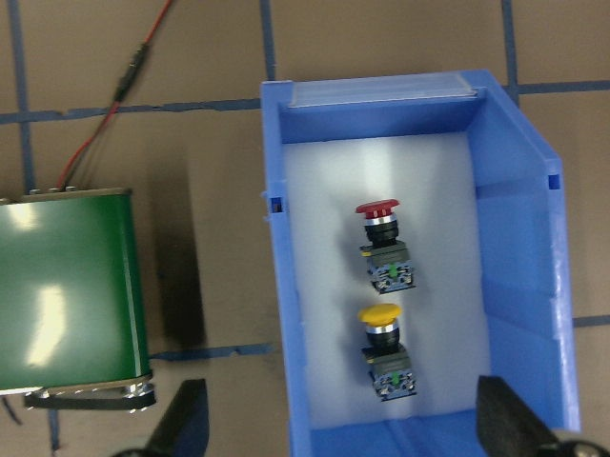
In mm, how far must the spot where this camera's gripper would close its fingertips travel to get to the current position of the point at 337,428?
301

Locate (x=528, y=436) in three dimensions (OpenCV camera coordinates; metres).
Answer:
(0.056, 0.052, 0.111)

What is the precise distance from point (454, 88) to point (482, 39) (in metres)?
0.11

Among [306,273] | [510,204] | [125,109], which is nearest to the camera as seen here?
[510,204]

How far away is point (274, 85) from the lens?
386mm

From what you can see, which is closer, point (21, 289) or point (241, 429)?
point (21, 289)

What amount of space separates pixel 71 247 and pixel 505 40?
0.47 metres

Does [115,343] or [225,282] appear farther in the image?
[225,282]

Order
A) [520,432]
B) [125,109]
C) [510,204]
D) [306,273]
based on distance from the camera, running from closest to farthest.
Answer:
[520,432] < [510,204] < [306,273] < [125,109]

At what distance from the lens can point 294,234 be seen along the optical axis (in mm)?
433

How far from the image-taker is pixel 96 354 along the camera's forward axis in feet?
1.26

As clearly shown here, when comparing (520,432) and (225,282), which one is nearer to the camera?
(520,432)

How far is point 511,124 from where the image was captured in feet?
1.20

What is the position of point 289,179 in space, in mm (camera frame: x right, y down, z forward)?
(-17, -48, 435)

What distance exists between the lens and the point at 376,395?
1.420 feet

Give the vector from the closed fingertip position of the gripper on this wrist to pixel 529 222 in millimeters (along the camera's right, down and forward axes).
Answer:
(167, -63, 197)

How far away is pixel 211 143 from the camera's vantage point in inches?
18.19

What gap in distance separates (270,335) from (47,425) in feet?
0.84

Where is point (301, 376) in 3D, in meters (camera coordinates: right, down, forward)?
(-0.004, 0.108, 0.324)

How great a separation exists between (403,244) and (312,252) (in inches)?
3.51

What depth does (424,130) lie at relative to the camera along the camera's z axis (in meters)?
0.43

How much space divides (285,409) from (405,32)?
41.1cm

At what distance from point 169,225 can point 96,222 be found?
0.08 m

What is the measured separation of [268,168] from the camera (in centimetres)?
34.6

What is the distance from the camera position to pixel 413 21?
0.46 metres

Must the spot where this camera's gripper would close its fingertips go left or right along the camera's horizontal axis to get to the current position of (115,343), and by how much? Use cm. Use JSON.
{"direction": "left", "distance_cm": 17.7}

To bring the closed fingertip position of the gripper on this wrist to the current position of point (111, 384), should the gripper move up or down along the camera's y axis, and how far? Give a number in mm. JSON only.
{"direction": "down", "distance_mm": 77}
